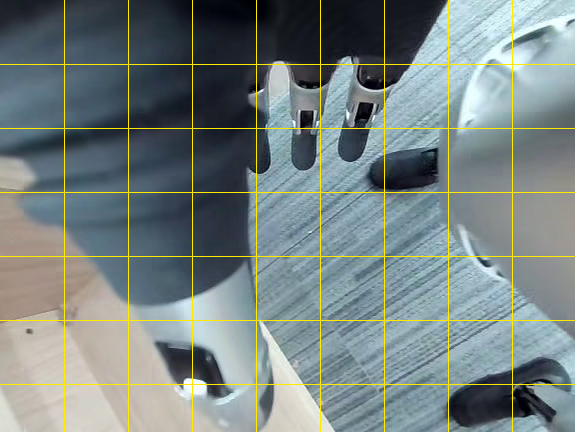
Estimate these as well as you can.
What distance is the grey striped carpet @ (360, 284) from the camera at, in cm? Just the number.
57.0

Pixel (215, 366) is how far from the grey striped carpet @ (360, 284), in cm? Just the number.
53.9

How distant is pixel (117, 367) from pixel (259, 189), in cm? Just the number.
45.9

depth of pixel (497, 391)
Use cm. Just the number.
49.6

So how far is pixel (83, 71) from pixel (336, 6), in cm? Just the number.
4.2

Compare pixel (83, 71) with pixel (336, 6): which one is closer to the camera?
pixel (83, 71)

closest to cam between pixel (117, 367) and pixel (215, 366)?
pixel (215, 366)

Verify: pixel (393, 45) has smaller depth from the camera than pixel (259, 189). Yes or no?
Yes

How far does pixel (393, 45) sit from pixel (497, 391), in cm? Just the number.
62.0

